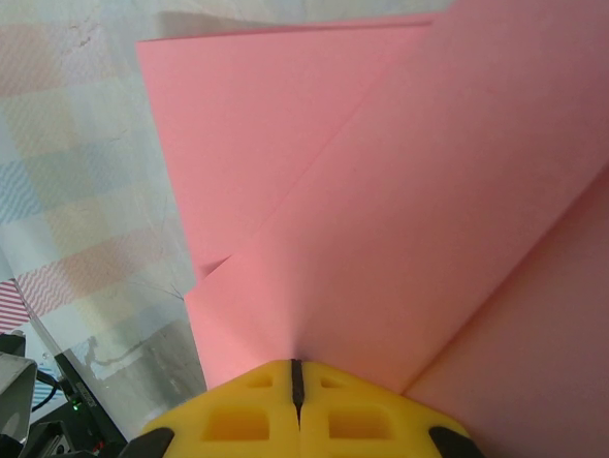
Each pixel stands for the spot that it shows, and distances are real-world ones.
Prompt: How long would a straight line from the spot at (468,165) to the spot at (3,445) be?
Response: approx. 16.5cm

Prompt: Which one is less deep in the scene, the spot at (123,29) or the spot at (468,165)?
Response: the spot at (468,165)

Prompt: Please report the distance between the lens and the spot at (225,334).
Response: approx. 11.6cm

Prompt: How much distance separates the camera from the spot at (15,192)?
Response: approx. 28.6cm

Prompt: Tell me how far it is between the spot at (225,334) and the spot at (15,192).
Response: approx. 25.9cm

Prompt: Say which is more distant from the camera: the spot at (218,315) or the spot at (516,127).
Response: the spot at (218,315)

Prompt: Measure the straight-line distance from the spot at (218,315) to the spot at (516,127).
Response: approx. 9.2cm

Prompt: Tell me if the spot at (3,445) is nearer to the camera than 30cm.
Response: yes

